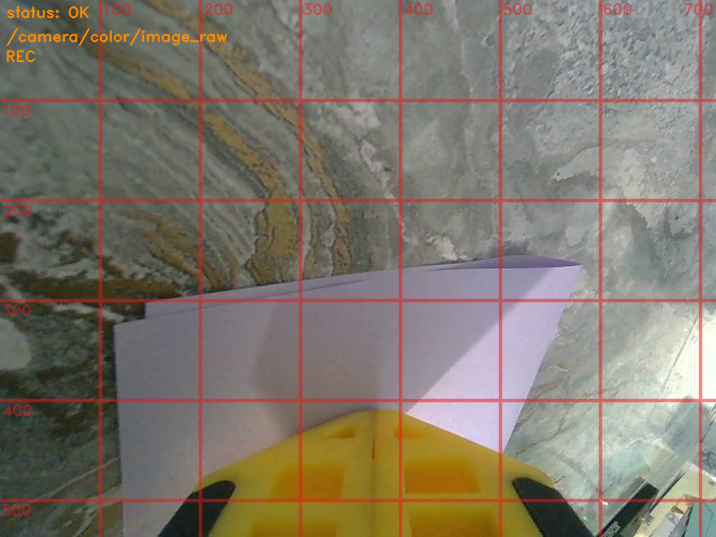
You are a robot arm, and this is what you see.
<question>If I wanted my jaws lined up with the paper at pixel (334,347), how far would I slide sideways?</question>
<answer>left: 0.6 centimeters</answer>
